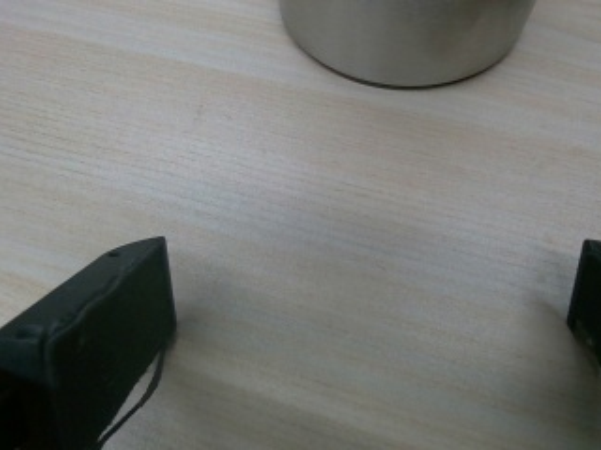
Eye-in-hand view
Query: Depth estimate for the point at (554, 216), please. (in centimeters)
Result: Looks like 10.5 cm.
Query: What's the distance to the tabletop at pixel (312, 235) from the camera position in centimeters?
Result: Depth: 10.8 cm.
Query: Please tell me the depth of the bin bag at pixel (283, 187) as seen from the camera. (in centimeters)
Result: The camera can't see the bin bag from here.
Query: For my depth test, please say which of the point at (466, 347) and the point at (417, 132) is the farther object.
Result: The point at (417, 132) is farther.
